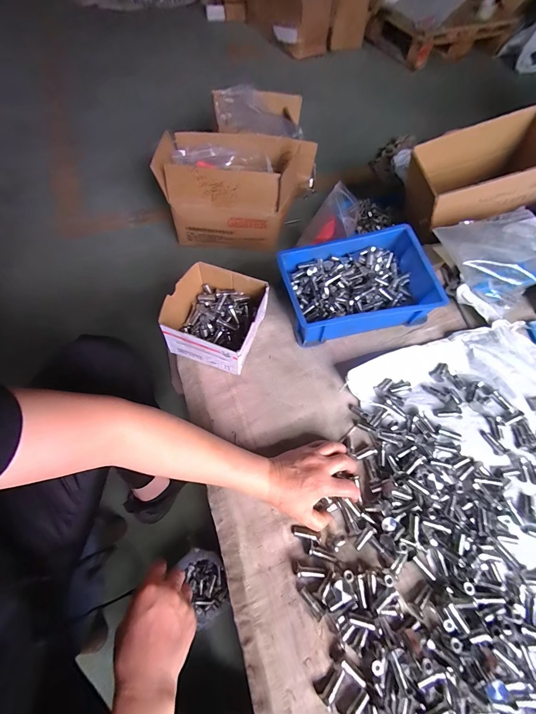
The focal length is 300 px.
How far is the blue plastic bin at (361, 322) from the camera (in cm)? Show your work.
Edges: (289, 300), (433, 268)
Physical size ≈ 26.7 cm
Apparent size = √((433 - 289)² + (300 - 268)²) = 148 px
Distance from the camera = focal length × physical size / apparent size = 300 × 26.7 / 148 = 54.1 cm
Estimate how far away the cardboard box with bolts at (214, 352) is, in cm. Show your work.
Edges: (164, 299), (257, 331)
Physical size ≈ 16.6 cm
Apparent size = √((257 - 164)² + (331 - 299)²) = 98 px
Distance from the camera = focal length × physical size / apparent size = 300 × 16.6 / 98 = 50.8 cm
